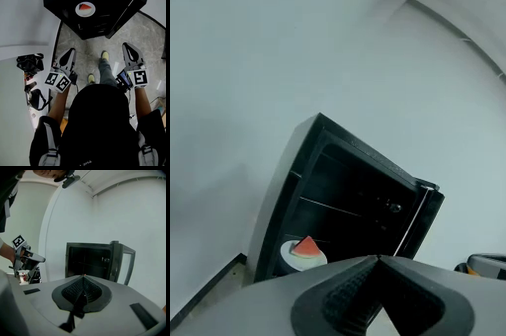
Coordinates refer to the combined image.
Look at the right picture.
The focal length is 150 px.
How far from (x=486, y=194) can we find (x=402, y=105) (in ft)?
3.831

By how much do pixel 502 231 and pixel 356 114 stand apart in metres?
2.004

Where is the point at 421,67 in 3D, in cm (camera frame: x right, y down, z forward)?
(62.3, -83.8, 96.2)

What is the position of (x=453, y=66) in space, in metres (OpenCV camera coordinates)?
(0.963, -0.958, 0.946)

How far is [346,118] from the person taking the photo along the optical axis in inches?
39.21

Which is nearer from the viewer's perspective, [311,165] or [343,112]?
[311,165]

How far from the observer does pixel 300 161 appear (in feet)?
0.838

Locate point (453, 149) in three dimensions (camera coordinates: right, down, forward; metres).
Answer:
(0.911, -0.167, 0.965)

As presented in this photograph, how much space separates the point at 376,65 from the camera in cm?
97.2

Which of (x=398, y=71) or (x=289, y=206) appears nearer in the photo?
(x=289, y=206)

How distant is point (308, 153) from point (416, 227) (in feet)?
1.190

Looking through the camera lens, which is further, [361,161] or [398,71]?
[398,71]

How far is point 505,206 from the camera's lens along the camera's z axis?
928 millimetres

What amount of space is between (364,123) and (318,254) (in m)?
0.841

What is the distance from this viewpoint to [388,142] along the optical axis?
99.6 centimetres

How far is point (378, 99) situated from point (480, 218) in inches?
57.14

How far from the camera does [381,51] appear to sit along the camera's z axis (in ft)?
3.171

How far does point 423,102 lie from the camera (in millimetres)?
972

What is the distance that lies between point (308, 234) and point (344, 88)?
0.923m

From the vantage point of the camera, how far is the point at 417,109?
0.976 meters

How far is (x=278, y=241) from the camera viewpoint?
263 millimetres
